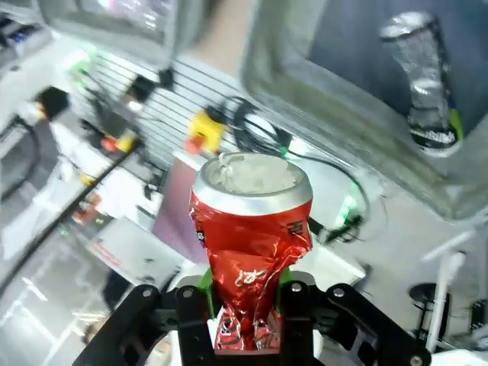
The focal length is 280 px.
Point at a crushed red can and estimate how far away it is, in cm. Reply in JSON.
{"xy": [250, 247], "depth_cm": 10.6}
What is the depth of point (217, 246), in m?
0.110
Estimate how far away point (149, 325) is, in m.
0.094
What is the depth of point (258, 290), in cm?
11.1
